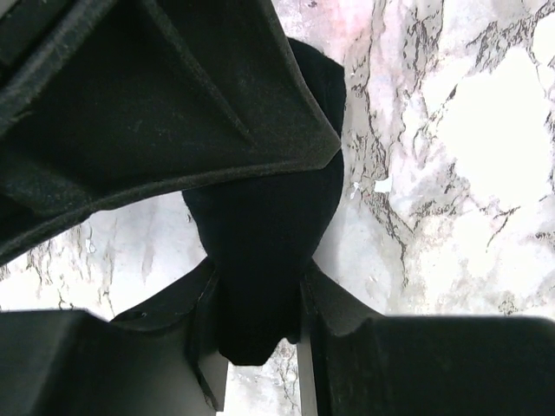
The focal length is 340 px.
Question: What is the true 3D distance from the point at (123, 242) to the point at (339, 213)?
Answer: Measured in 3D, the distance from the point at (123, 242) to the point at (339, 213) is 10.7 cm.

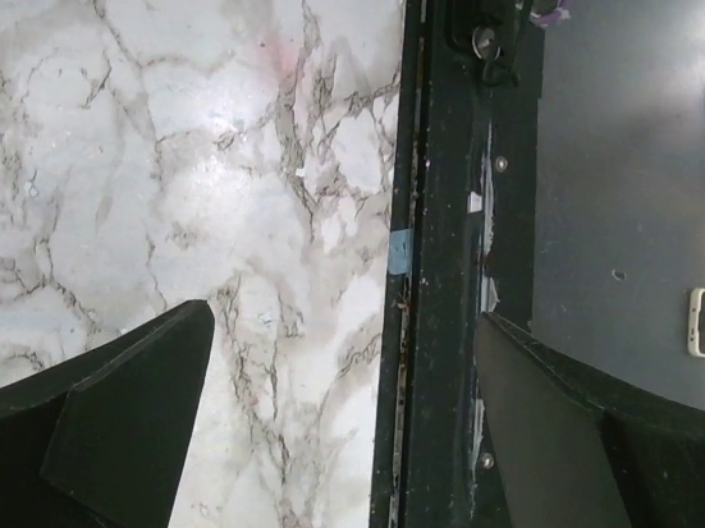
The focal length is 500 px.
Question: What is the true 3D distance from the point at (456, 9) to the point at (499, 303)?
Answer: Measured in 3D, the distance from the point at (456, 9) to the point at (499, 303) is 23.4 cm.

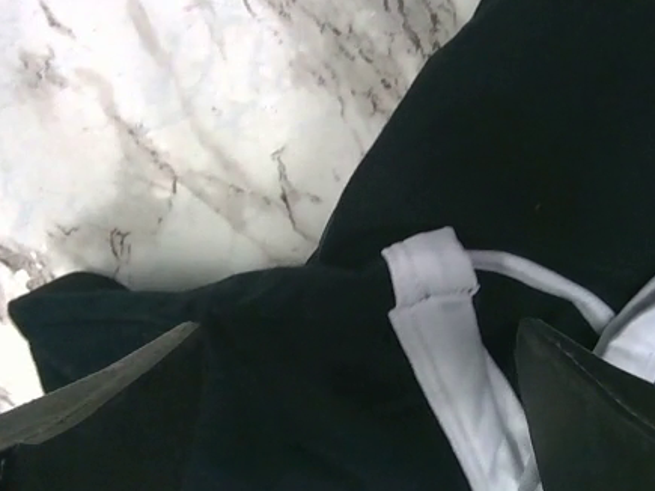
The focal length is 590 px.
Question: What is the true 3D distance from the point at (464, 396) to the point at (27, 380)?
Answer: Measured in 3D, the distance from the point at (464, 396) to the point at (27, 380) is 20.4 cm.

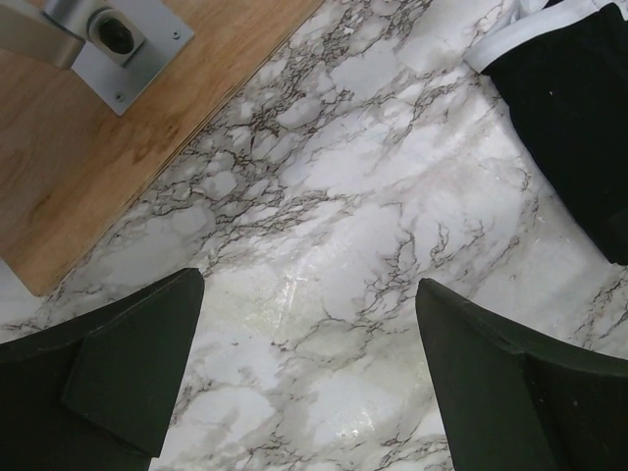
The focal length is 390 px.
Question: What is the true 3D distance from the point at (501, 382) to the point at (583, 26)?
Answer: Measured in 3D, the distance from the point at (501, 382) to the point at (583, 26) is 31.6 cm.

